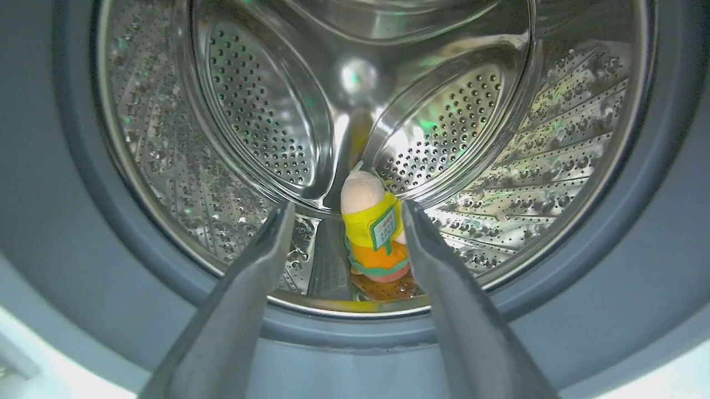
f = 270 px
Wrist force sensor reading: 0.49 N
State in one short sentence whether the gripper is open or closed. The gripper is open.
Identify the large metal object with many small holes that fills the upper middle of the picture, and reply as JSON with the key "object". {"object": "washing machine drum"}
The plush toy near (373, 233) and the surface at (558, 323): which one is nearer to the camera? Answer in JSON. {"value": "surface at (558, 323)"}
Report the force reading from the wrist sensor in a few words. It reads 0.49 N.
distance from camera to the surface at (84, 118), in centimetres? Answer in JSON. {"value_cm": 13.4}
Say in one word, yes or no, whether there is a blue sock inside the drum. No
